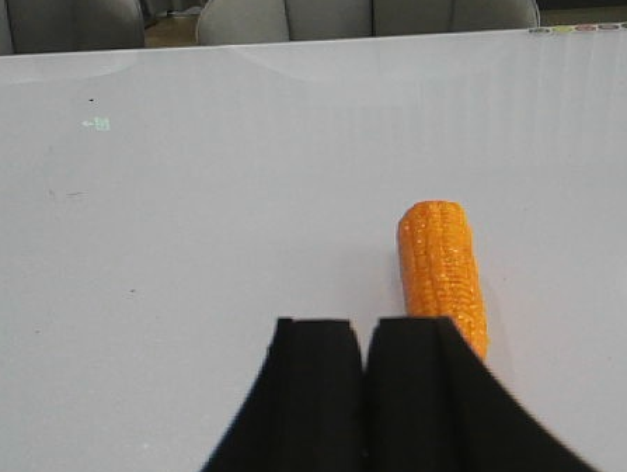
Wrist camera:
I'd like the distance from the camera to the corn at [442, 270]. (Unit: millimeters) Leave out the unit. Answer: 362
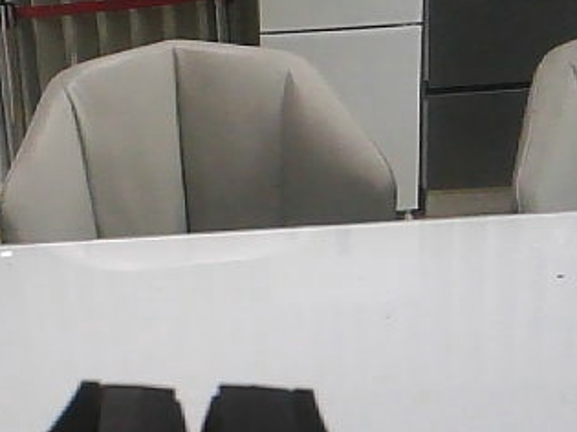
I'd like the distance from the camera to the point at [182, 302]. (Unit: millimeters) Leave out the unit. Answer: 731
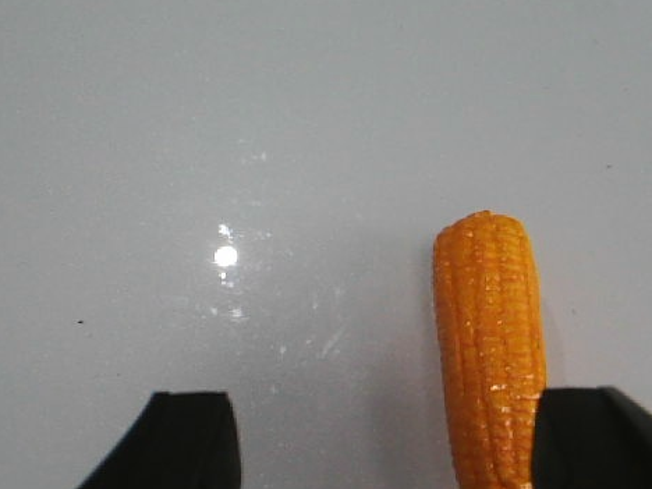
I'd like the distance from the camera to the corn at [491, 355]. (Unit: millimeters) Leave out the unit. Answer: 259
